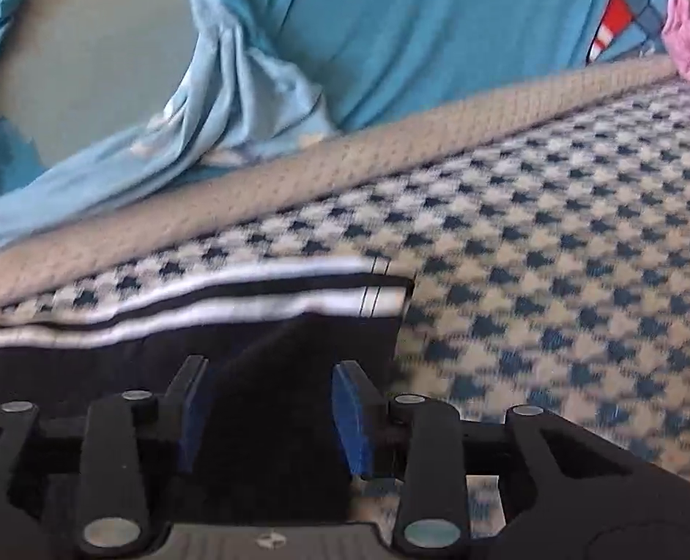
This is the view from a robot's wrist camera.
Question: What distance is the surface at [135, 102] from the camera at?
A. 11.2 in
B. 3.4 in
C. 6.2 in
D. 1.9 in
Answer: A.

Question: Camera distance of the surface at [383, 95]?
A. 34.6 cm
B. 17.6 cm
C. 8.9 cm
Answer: A.

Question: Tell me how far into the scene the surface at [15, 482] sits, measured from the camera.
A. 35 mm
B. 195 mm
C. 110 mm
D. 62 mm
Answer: D.

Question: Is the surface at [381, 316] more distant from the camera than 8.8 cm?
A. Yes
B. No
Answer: A.

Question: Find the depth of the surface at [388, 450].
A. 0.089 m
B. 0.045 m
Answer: A.

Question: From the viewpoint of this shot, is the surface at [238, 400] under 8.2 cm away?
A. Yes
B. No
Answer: B.

